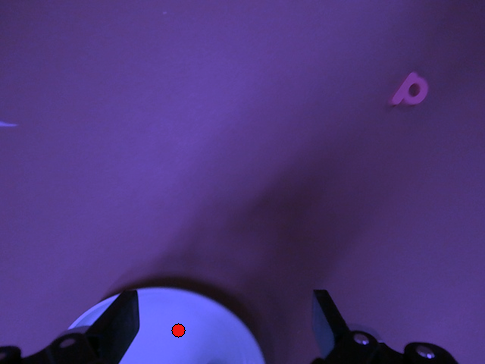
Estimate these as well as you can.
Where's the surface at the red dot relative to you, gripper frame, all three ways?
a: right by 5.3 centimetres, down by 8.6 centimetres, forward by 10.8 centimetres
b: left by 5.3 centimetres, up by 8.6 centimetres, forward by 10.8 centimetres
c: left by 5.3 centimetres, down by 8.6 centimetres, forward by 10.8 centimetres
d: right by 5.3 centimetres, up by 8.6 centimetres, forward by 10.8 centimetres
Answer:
c: left by 5.3 centimetres, down by 8.6 centimetres, forward by 10.8 centimetres
